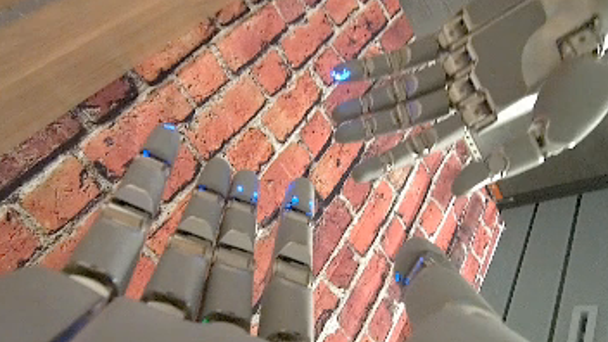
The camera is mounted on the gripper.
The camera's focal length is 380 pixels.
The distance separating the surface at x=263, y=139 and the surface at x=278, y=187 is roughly 3.3 in.
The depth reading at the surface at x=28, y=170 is 17.8 in.
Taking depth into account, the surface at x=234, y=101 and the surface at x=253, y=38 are 5.2 in apart.
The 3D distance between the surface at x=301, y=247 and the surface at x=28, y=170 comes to 18.6 in.
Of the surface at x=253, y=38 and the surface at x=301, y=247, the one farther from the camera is the surface at x=253, y=38.
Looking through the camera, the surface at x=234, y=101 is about 26.7 in away.
